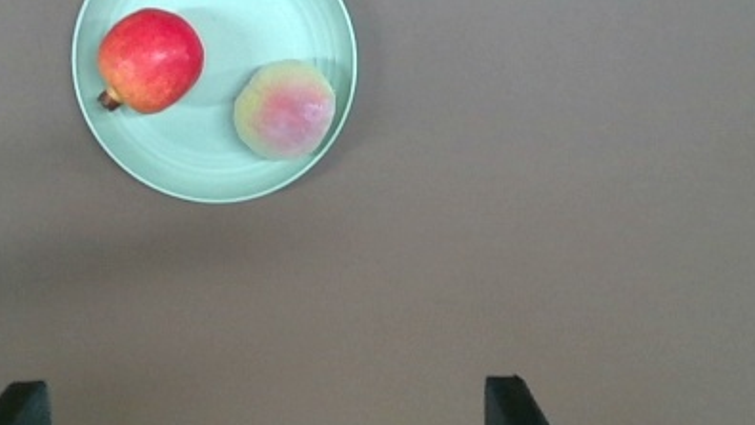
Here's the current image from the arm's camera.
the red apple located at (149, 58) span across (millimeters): 75
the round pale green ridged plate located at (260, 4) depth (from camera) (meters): 0.597
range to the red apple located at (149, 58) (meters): 0.526
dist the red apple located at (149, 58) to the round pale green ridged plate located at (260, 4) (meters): 0.113
